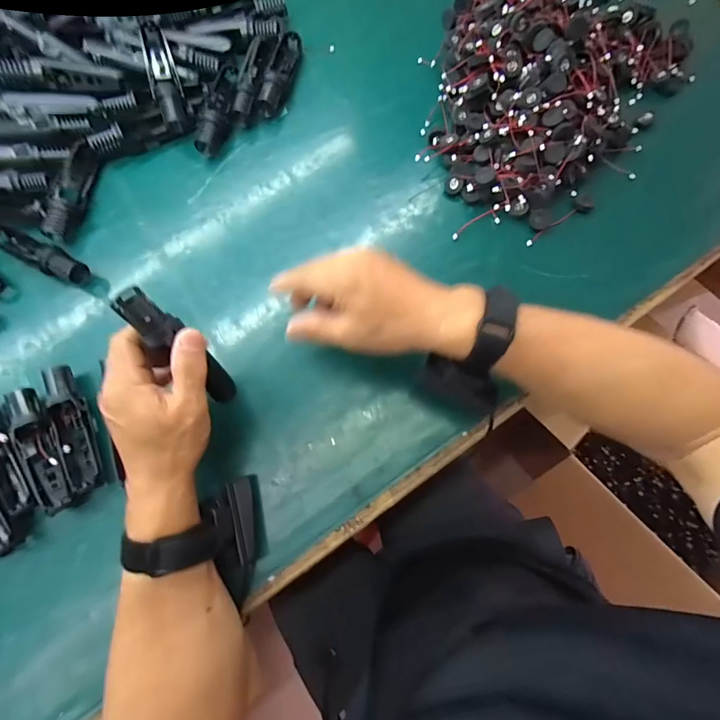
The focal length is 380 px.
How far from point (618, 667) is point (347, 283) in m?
0.291

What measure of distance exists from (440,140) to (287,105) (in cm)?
20.0

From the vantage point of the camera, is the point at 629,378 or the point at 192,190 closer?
the point at 629,378

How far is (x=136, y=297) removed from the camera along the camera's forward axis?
27.2cm

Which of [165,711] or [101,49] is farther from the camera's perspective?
[101,49]

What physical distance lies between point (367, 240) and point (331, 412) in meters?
0.197

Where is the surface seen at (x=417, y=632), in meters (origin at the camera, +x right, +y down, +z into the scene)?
(0.059, 0.280, 0.389)

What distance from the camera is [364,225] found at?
43.0cm

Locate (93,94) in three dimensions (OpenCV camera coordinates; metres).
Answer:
(-0.308, -0.306, 0.437)

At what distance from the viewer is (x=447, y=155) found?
1.424 ft

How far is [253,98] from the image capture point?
0.445 m

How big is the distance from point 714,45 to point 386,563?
0.794m

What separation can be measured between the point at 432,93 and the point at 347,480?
0.462 m

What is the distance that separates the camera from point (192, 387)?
0.281m

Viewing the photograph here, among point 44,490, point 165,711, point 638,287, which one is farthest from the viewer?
point 638,287

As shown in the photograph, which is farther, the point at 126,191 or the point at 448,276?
the point at 126,191

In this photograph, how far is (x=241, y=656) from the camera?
11.90 inches

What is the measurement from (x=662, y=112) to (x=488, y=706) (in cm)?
63.5

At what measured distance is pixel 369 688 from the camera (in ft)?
1.342

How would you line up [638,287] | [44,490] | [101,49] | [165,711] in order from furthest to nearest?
[101,49] > [638,287] > [44,490] > [165,711]

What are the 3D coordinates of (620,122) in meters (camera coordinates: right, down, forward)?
(0.291, -0.266, 0.425)

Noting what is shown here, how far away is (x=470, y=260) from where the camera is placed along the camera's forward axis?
1.358 ft

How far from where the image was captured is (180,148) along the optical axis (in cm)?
46.3
